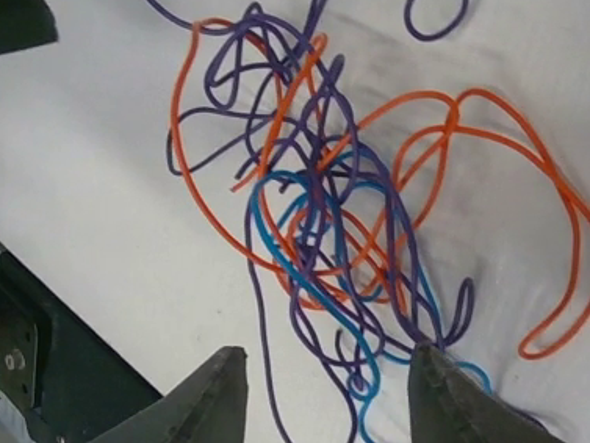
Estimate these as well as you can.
Looking through the camera, the point at (x=133, y=409) is about 35 cm away.
The additional distance from the camera to the point at (x=85, y=52), beyond the point at (x=202, y=174), is 4 cm.
The estimated depth of the point at (x=85, y=403) from the camera is 38 cm.
The vector from the point at (x=85, y=403) to the point at (x=133, y=409) has a length of 5 cm.
In this photo, of the point at (x=38, y=415) and the point at (x=374, y=435), the more distant one is the point at (x=38, y=415).
The point at (x=241, y=229) sits 27 cm from the camera.
The Euclidean distance from the point at (x=85, y=52) to the point at (x=202, y=174) measures 9 cm.
